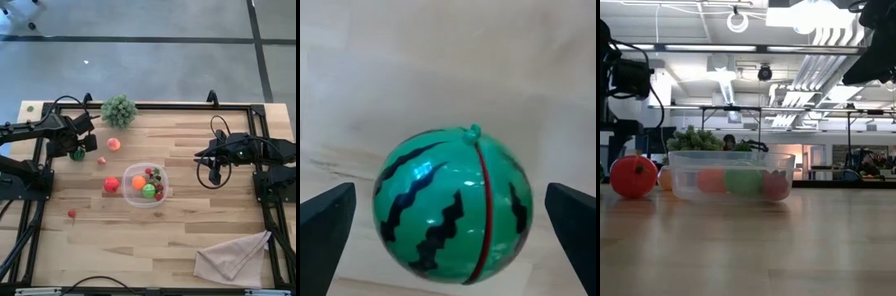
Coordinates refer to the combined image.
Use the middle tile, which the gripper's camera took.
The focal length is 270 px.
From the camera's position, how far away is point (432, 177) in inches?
3.35

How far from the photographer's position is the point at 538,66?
0.130m

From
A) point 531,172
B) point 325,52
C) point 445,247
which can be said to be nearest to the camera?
point 445,247

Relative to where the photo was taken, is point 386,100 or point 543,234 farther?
point 543,234

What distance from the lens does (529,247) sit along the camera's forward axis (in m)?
0.154

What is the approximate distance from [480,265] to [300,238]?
5.6 centimetres

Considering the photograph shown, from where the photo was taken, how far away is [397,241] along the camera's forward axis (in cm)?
8.9

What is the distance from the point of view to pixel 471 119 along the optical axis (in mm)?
134

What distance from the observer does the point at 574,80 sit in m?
0.133

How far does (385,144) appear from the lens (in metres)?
0.134

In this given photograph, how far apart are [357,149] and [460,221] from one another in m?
0.075

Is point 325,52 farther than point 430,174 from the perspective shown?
Yes

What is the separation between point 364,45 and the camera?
0.123m

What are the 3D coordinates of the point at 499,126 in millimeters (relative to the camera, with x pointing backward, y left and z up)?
(-136, -26, 11)

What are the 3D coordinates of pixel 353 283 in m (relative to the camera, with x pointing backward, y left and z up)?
(-0.153, 0.056, -0.081)

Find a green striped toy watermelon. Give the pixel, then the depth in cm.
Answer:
(450, 205), 8.3 cm

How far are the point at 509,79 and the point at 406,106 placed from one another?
52 millimetres
